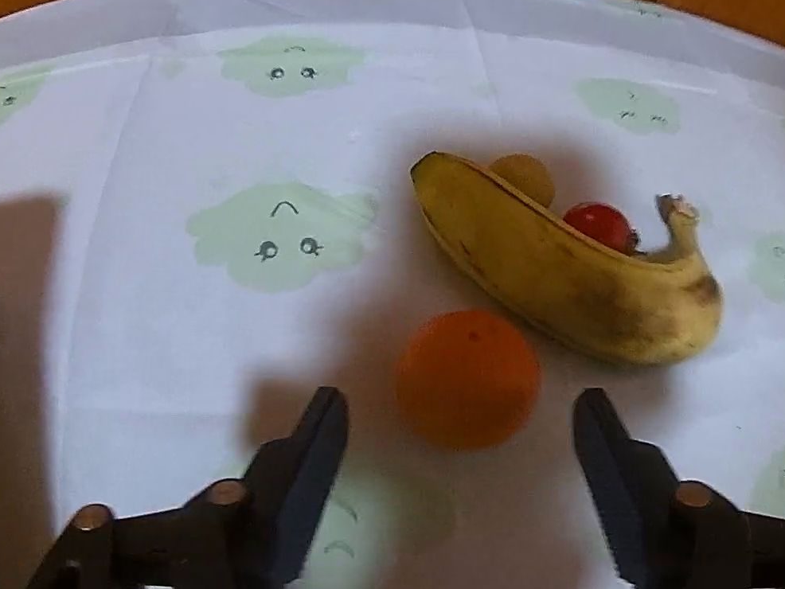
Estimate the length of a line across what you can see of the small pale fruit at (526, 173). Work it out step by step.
True size: about 2.4 cm
Edge pixels: (502, 156), (554, 193)
Size in the image = sqrt((554 - 502)^2 + (193 - 156)^2) = 64 px
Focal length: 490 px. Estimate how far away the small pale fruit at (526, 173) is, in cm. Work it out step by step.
Distance = focal length * true size / size in the image = 490 * 2.4 / 64 = 18.4 cm
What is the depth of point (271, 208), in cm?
16.7
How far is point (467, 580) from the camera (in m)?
0.12
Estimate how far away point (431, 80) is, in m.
0.22
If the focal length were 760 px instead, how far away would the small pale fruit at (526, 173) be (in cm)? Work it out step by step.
Distance = focal length * true size / size in the image = 760 * 2.4 / 64 = 28.5 cm
